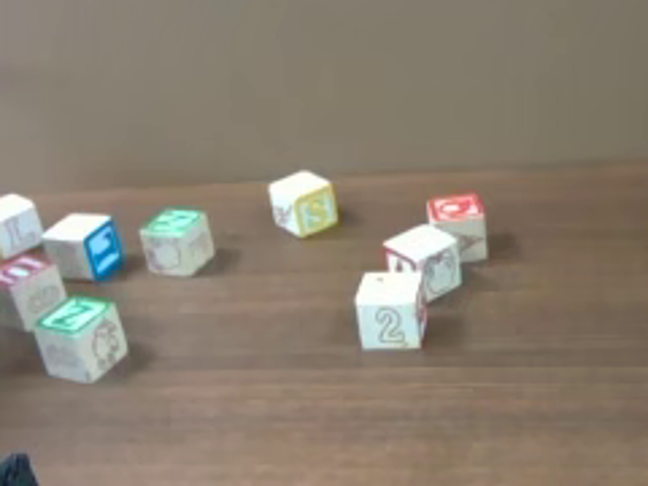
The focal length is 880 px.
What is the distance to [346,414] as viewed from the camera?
0.408 metres

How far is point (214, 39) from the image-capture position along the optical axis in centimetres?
61.3

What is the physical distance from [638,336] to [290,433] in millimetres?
174

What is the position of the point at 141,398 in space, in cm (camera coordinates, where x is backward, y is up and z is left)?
(-44.7, -7.4, 8.5)

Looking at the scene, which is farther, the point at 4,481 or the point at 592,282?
the point at 592,282

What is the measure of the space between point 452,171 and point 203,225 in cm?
18.5

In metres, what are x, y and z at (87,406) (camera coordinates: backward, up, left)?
(-0.450, -0.078, 0.111)

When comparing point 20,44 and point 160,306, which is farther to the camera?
point 20,44

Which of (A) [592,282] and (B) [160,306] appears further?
(B) [160,306]

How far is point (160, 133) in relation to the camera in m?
0.657

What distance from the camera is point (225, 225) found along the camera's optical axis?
1.983 ft

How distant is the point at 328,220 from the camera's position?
0.572m

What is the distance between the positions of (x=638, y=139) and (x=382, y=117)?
181 millimetres

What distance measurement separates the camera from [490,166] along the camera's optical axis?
2.028 feet

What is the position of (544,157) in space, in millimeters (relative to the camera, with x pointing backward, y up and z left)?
(-608, 61, -158)

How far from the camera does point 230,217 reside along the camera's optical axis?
2.007 feet

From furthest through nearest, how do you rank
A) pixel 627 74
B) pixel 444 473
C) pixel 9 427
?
1. pixel 627 74
2. pixel 9 427
3. pixel 444 473

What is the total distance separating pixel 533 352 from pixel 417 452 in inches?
3.36

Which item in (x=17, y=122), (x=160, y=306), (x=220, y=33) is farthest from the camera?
(x=17, y=122)

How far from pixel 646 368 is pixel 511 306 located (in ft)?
0.282

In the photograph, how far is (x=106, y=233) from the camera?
1.847 ft

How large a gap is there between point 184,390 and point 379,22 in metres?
0.278

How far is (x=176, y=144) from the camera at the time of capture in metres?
0.658
